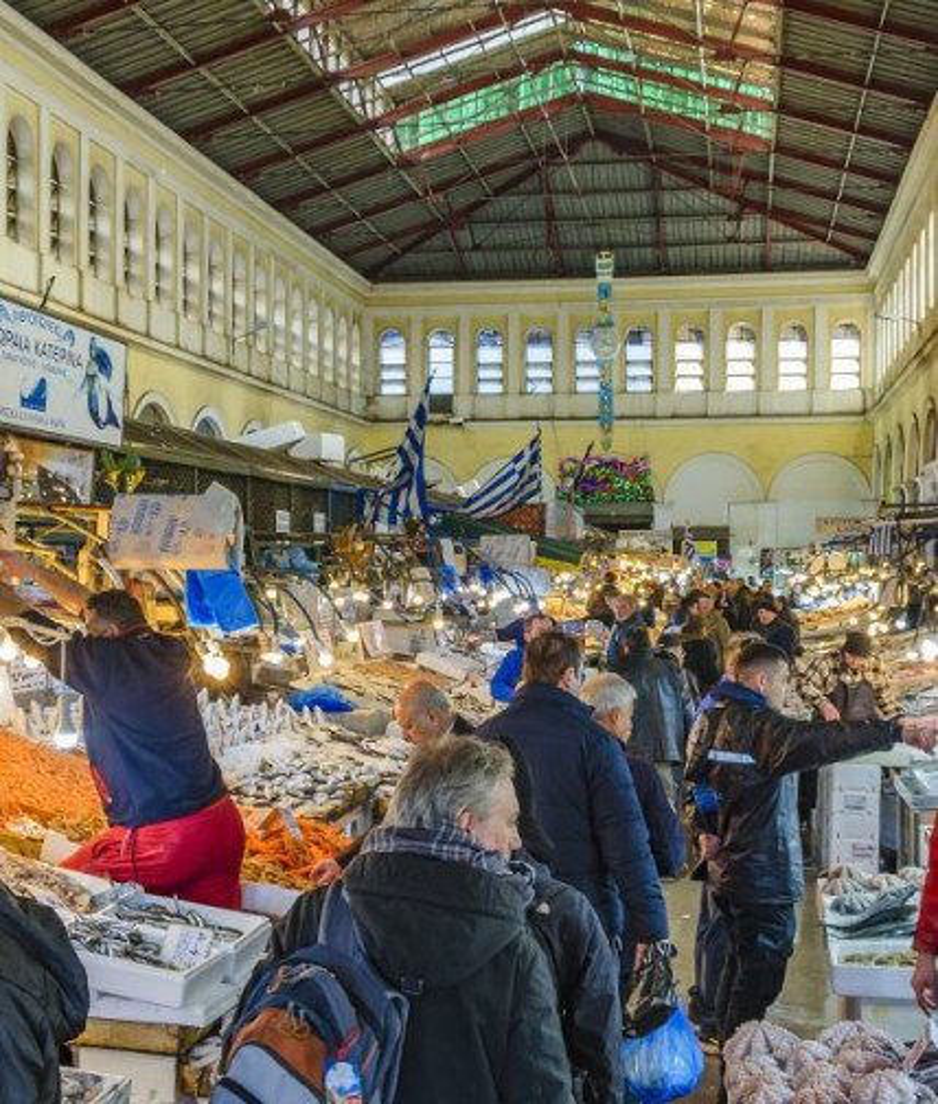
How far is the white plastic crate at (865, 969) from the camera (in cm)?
431.2
